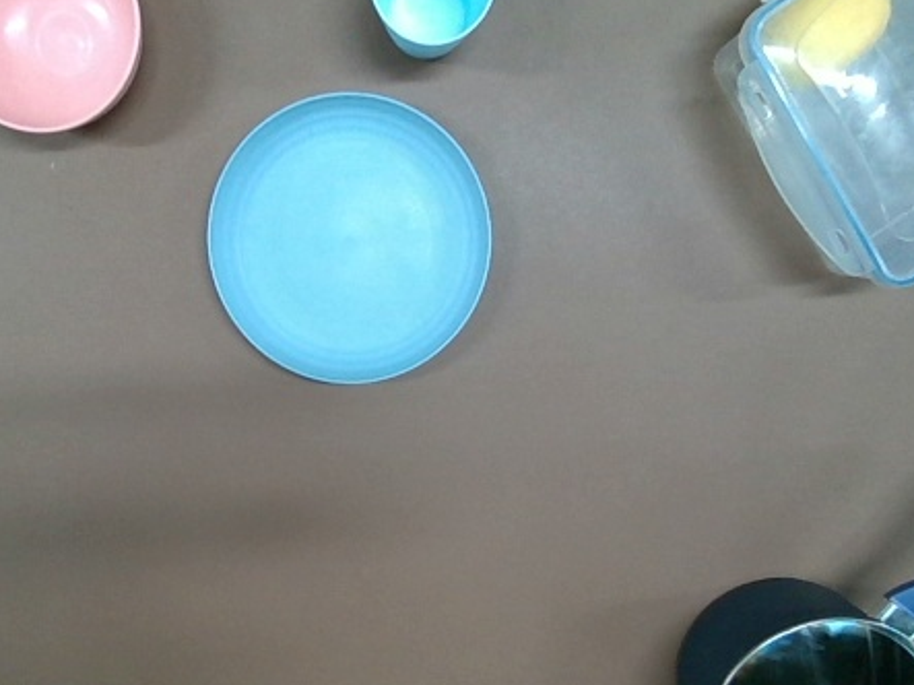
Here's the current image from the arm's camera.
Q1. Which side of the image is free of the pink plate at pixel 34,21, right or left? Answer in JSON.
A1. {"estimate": "right"}

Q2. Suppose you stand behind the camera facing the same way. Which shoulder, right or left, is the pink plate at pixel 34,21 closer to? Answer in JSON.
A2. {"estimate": "left"}

